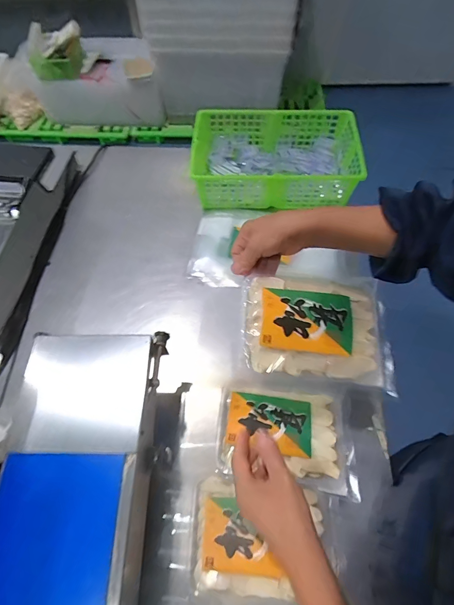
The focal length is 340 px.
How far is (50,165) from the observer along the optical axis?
732 millimetres

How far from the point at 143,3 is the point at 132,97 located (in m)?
0.480

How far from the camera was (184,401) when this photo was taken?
1.795 ft

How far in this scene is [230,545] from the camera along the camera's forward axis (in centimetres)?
42.4

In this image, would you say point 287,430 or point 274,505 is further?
point 287,430

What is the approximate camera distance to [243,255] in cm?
44.3

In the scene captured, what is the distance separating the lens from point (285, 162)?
78.5 centimetres

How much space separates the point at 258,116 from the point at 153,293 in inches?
18.01

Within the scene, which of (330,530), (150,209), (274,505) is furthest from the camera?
(150,209)

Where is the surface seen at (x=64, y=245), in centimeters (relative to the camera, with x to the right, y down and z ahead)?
(-34.2, -11.9, 70.1)

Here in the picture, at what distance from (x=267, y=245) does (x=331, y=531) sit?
0.387m

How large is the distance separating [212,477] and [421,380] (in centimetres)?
33.7

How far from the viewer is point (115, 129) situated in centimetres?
185.9

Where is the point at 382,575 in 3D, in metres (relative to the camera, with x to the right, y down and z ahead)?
(0.167, 0.295, 0.374)

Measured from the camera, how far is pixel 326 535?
0.454m

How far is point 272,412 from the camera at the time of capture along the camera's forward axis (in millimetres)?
503

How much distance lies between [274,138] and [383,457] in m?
0.680

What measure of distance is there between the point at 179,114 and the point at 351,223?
173.2 cm

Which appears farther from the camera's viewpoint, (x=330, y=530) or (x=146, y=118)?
(x=146, y=118)

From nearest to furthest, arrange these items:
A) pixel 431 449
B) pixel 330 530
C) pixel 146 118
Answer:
1. pixel 431 449
2. pixel 330 530
3. pixel 146 118

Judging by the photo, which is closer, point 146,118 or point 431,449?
point 431,449

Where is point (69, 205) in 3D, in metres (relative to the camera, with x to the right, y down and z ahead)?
(-0.353, -0.216, 0.749)

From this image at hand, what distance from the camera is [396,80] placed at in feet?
6.977
